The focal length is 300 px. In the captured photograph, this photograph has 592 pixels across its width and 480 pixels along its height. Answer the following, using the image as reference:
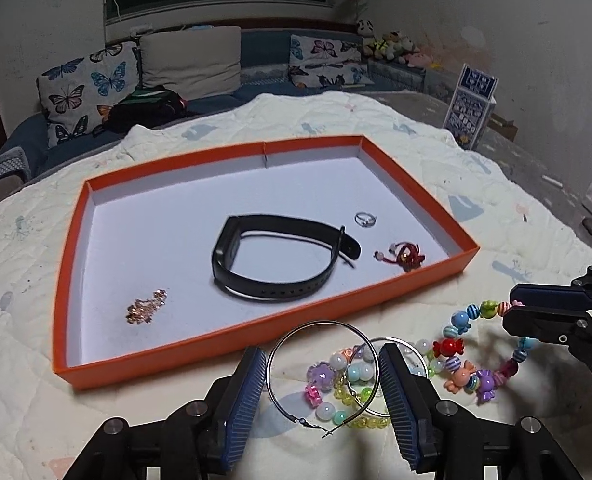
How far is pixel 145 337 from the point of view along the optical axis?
0.160 meters

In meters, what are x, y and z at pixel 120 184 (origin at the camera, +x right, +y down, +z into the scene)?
(-0.170, -0.058, 0.247)

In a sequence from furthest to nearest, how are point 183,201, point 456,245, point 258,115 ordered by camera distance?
point 258,115 > point 183,201 > point 456,245

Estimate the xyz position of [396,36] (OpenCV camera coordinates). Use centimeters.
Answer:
(72.9, -162.8, 181.9)

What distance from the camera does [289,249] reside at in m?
0.221

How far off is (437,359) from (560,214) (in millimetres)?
385

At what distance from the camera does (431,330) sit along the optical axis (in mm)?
178

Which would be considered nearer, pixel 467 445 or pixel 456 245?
pixel 467 445

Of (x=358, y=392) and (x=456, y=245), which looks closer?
(x=358, y=392)

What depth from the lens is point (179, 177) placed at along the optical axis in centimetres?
27.1

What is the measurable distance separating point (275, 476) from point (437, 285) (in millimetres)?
175

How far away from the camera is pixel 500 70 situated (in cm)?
133.5

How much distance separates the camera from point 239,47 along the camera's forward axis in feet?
5.080

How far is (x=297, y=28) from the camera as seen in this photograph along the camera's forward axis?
192.8 cm

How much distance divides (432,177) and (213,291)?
0.885ft

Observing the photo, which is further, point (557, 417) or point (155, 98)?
point (155, 98)

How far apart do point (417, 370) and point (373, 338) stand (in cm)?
3.5

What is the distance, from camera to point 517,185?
13.43 inches

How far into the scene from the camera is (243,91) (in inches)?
63.74

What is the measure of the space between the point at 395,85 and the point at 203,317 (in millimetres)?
2193

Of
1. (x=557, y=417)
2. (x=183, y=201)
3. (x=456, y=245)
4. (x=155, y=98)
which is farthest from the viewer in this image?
(x=155, y=98)

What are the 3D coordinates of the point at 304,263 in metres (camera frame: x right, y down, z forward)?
(0.006, 0.017, 0.213)
